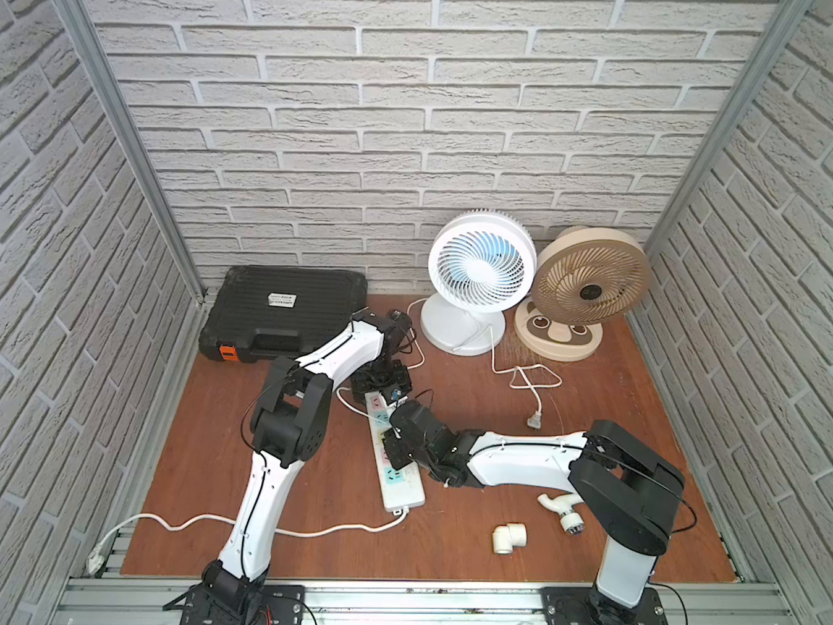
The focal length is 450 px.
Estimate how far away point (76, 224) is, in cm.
77.3
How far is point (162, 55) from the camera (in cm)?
81.7
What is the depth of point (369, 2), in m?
0.747
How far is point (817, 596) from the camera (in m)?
0.712
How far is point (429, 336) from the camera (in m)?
1.110
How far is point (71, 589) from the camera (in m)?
0.790
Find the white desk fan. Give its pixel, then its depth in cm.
(482, 263), 90.4 cm
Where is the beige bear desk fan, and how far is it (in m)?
(587, 278), 0.918 m
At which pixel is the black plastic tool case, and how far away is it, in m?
(257, 314), 1.099 m
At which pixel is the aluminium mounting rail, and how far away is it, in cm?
(345, 612), 77.2 cm
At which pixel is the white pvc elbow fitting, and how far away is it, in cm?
(506, 537), 80.9 cm
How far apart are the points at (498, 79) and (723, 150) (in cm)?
49.3
